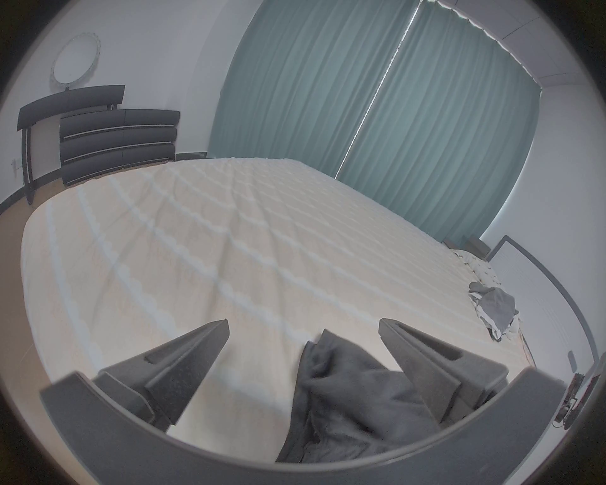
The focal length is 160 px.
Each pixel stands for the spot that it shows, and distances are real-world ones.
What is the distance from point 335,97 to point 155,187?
155.5 cm

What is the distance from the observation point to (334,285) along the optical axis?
0.263 metres

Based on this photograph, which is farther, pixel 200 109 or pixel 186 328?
pixel 200 109

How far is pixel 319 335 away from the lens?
18.2cm

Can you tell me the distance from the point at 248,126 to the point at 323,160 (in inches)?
34.62

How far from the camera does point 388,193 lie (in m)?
1.404

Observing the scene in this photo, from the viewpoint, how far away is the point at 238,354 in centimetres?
13.2

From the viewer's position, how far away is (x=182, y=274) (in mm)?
167

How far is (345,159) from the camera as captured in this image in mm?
1378

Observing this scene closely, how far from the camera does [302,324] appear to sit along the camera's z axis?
0.611ft

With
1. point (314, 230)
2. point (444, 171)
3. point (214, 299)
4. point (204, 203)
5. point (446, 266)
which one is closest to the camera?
point (214, 299)

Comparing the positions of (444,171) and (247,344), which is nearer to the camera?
(247,344)

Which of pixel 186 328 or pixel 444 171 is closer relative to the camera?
pixel 186 328

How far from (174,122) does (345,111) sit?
1.655 m

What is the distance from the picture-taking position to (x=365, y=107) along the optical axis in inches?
43.37

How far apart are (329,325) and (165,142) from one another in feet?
6.798

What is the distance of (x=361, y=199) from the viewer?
3.172 ft

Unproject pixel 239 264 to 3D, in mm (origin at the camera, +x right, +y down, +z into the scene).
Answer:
(-87, 31, 218)

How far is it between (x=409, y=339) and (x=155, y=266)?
248mm

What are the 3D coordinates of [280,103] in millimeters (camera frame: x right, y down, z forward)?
(-208, -1323, 1266)

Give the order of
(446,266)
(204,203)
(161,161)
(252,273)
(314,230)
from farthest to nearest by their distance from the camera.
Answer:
(161,161) → (446,266) → (314,230) → (204,203) → (252,273)

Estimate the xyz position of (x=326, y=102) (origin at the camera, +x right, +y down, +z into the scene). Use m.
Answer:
(0.213, -1.236, 1.164)

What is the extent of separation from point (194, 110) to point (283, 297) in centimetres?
211.2
